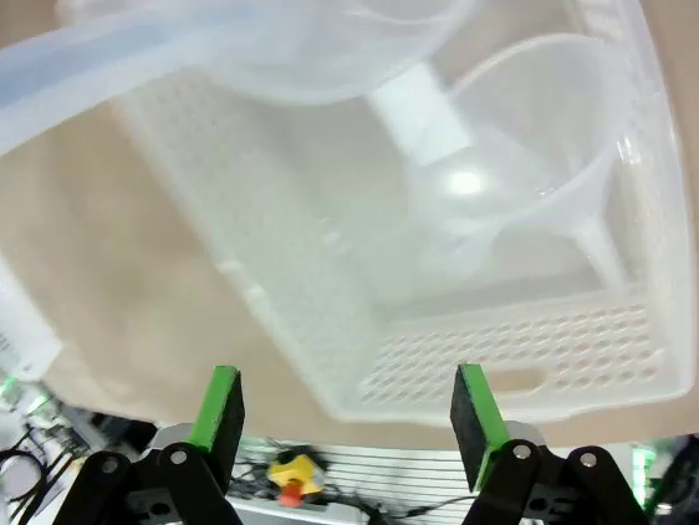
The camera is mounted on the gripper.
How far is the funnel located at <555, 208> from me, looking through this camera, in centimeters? 22.5 cm
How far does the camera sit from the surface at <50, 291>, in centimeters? 52.7 cm
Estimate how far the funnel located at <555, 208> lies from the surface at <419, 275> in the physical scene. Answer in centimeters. 9.7 cm
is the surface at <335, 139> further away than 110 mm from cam yes
